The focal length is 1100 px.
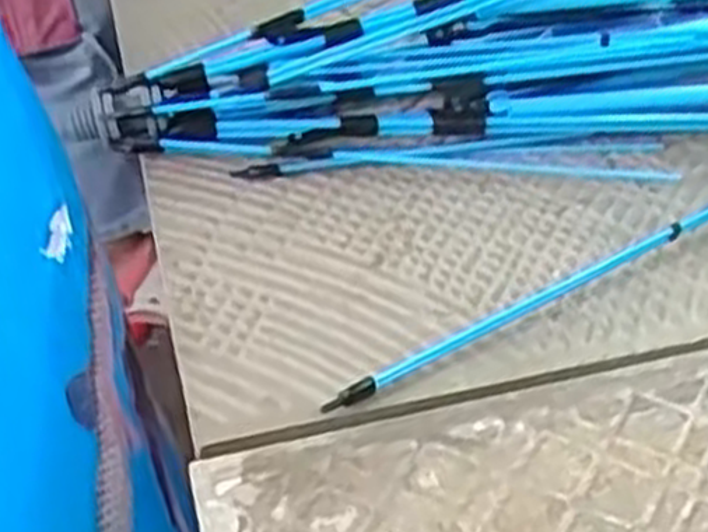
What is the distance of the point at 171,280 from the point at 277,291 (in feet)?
0.123

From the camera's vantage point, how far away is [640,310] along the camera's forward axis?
15.01 inches

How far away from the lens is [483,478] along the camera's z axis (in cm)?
33.7

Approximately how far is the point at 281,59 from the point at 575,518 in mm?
202

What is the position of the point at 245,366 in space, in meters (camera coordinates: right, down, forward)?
(-0.036, 0.033, 0.369)

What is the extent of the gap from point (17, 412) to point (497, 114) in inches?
9.74

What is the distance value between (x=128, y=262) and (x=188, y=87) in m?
0.871

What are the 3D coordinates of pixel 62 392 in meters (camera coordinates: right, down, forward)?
(-0.139, 0.061, 0.534)

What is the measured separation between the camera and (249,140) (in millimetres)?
429

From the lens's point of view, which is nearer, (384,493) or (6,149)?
(384,493)

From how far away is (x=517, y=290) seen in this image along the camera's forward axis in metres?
0.389

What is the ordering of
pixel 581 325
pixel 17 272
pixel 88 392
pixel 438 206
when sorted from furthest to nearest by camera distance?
pixel 88 392 > pixel 17 272 > pixel 438 206 > pixel 581 325

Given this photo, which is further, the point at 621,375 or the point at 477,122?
the point at 477,122

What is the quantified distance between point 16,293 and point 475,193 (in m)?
0.217

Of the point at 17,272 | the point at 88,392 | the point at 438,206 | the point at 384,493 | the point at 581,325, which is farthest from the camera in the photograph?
the point at 88,392

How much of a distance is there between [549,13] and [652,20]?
0.042 metres

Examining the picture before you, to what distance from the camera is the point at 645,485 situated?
0.333m

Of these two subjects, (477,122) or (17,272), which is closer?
(477,122)

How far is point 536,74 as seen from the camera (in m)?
0.431

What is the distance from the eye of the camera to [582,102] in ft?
1.430

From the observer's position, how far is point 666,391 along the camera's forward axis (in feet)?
1.177

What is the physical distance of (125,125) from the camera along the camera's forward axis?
16.72 inches

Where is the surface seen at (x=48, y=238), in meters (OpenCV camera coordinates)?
(-0.149, -0.013, 0.547)
